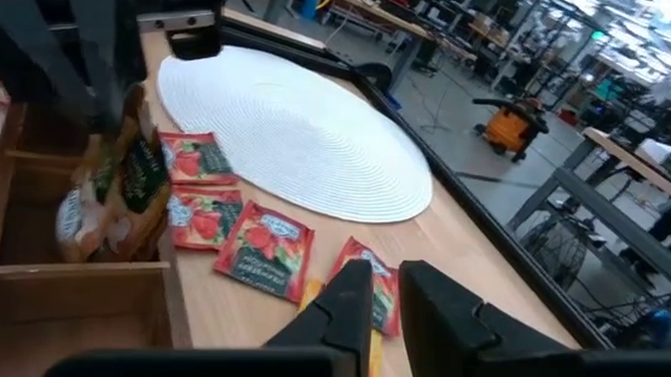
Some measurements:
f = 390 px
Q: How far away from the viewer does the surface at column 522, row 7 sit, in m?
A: Approx. 4.573 m
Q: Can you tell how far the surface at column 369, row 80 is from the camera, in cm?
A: Approx. 75.3 cm
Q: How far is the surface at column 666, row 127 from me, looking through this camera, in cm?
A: Approx. 234.1 cm
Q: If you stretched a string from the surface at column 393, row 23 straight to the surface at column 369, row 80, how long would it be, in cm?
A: Approx. 210.9 cm
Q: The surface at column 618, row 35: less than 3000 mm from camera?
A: Nope
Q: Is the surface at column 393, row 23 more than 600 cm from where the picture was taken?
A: Nope
